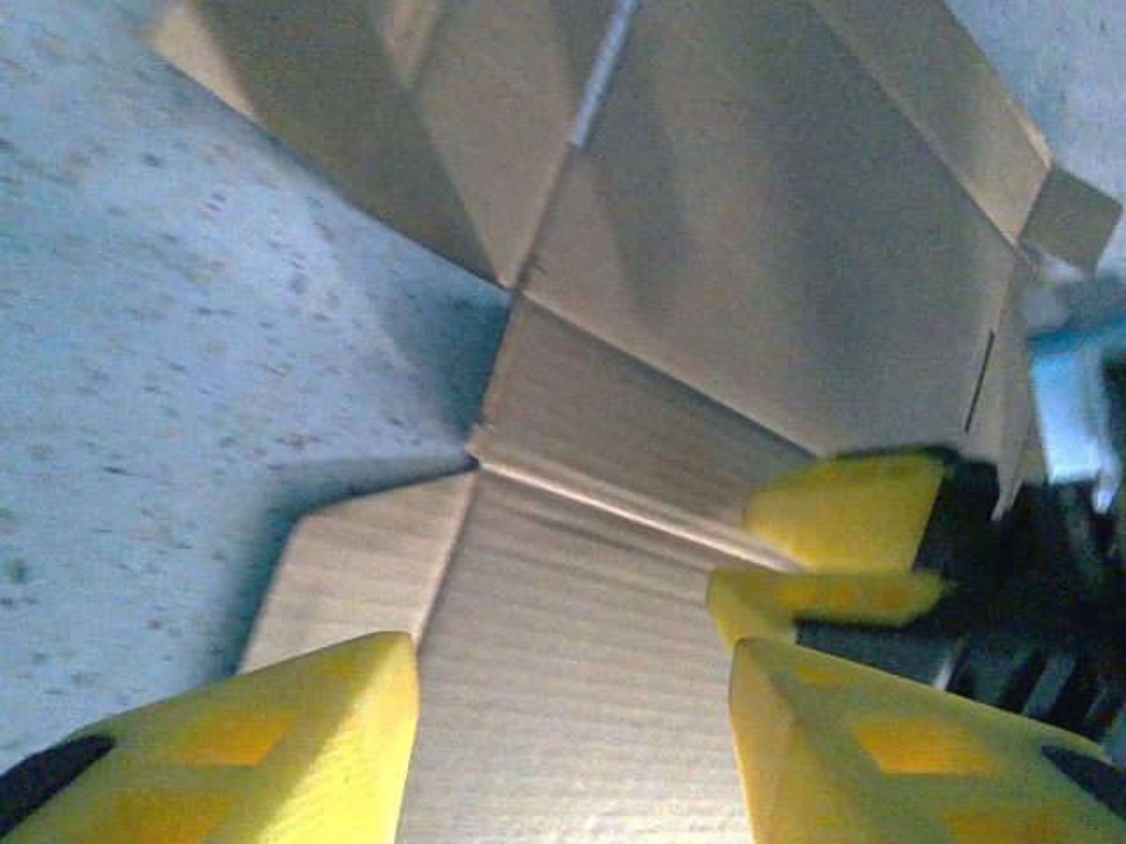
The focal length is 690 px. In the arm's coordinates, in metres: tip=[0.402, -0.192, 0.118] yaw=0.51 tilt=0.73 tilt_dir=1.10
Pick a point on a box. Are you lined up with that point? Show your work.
Box: at (752, 215)
Where the gripper would land, going straight down: (337, 523)
Gap right in the picture ≈ 0.154 m
Gap up in the picture ≈ 0.095 m
Picture right, in the arm's axes = (cos(yaw), sin(yaw)) = (cos(0.51), sin(0.51)) = (0.873, 0.488)
Picture up, in the arm's axes = (-sin(yaw), cos(yaw)) = (-0.488, 0.873)
Move = gap right · picture right + gap up · picture up = 0.154 · (0.873, 0.488) + 0.095 · (-0.488, 0.873) = (0.088, 0.158) m
Target = tip + move = (0.402, -0.192) + (0.088, 0.158) = (0.490, -0.034) m
Length of the move = √(0.088² + 0.158²) = 0.181 m
Lined up (within 0.02 m)? 0.181 ≥ 0.02, so no
